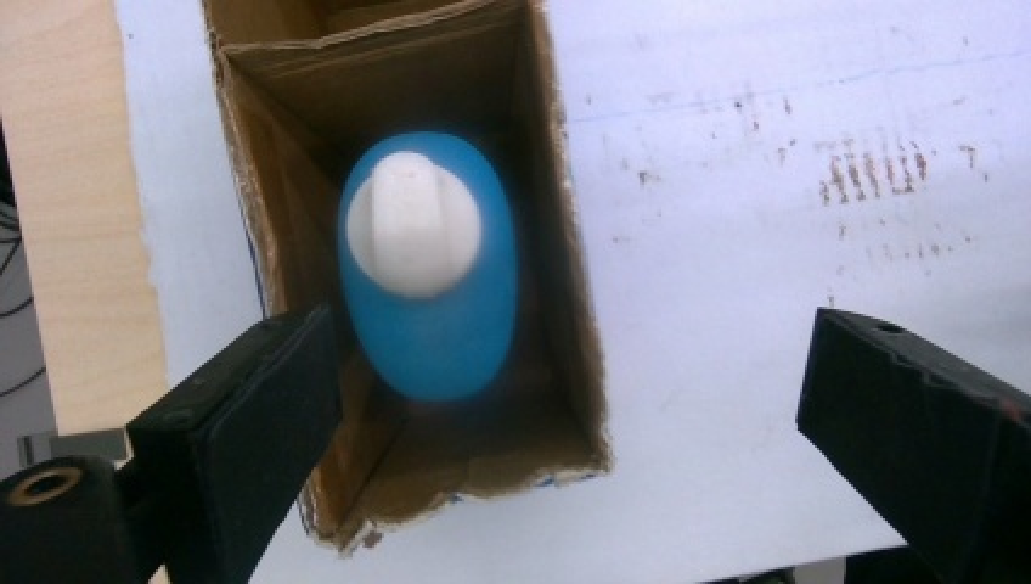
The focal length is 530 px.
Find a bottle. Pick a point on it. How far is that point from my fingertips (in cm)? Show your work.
Where the fingertips would meet: at (561, 327), depth ~ 11.4 cm
Bottle: at (431, 319), depth ~ 14.8 cm
Forward = object depth - fingertip depth = 14.8 - 11.4 = 3.4 cm
Right of the fingertips ~ -3.3 cm
Down from the fingertips ~ 0.0 cm
Straight-line distance = sqrt(forward**2 + right**2 + down**2) = sqrt(3.4**2 + (-3.3)**2 + 0.0**2) = 4.7 cm
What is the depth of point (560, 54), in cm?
32.6
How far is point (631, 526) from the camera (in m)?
0.330
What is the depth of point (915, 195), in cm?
33.4
